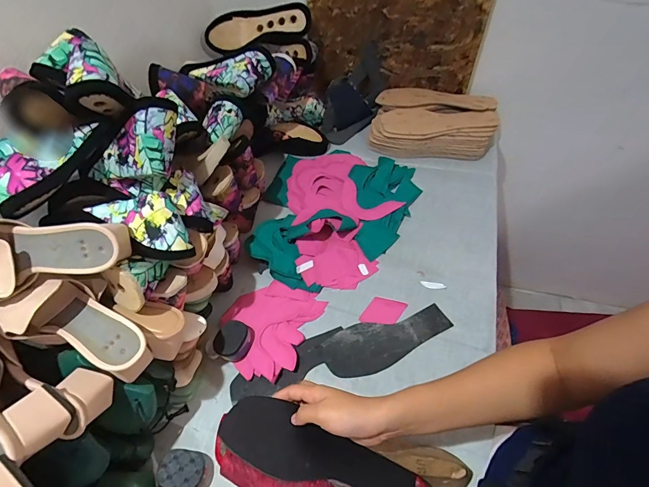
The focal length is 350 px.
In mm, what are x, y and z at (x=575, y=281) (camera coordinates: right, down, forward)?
(918, 143, 1371)

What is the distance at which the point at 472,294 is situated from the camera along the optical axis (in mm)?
617

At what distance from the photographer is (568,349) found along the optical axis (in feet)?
1.162

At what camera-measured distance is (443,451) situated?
47.2cm

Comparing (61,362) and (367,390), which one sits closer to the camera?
(61,362)

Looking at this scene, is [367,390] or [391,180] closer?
[367,390]

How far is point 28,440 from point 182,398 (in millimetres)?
244

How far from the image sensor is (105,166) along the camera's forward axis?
48.9 cm

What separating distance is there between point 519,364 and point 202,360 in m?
0.448

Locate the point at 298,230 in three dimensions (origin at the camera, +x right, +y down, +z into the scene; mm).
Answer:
(-51, -23, 667)

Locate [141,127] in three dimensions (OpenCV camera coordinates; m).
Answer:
(-0.233, -0.147, 0.442)

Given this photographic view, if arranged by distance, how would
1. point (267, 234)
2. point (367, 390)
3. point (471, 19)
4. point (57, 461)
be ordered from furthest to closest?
point (471, 19)
point (267, 234)
point (367, 390)
point (57, 461)

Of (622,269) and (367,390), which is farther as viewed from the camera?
(622,269)

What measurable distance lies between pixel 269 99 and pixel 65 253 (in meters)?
0.496

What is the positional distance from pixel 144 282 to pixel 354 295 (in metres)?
0.348

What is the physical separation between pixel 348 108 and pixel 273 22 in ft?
0.807

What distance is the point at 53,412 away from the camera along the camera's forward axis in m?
0.329

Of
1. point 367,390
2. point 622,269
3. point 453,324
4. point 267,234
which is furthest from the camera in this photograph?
point 622,269

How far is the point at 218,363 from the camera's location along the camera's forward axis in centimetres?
56.9

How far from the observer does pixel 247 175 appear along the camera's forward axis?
0.665m

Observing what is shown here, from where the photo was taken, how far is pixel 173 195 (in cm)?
50.2

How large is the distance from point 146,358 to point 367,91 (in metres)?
0.777

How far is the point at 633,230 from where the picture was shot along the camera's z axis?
1193mm
